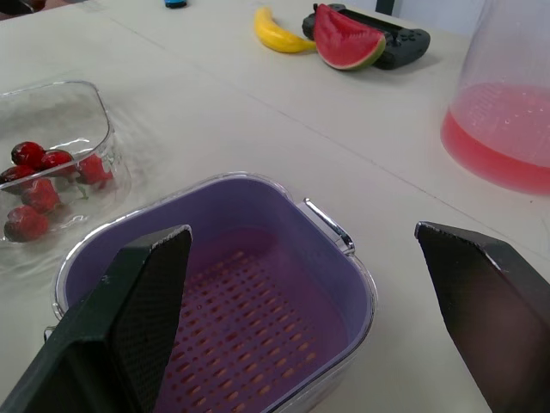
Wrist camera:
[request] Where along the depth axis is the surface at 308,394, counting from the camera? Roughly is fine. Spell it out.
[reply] fourteen centimetres
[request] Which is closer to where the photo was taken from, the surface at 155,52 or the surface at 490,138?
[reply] the surface at 490,138
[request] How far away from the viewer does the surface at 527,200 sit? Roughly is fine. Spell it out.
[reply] thirty-two centimetres
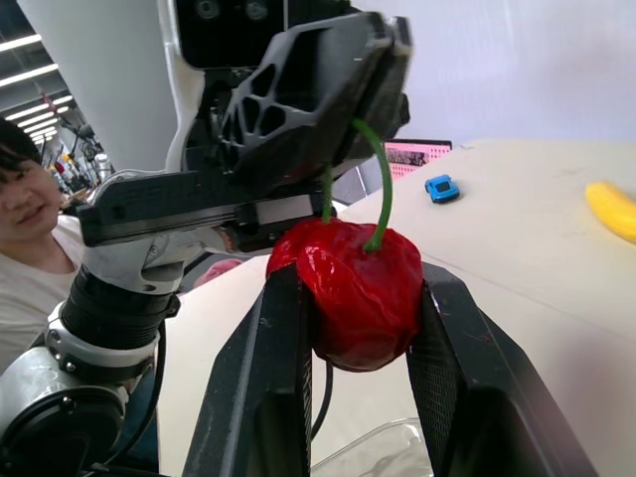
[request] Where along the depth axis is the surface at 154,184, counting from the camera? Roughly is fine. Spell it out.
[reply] ten centimetres
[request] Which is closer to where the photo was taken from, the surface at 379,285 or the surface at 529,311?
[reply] the surface at 379,285
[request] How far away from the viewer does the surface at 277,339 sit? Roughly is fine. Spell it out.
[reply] six centimetres
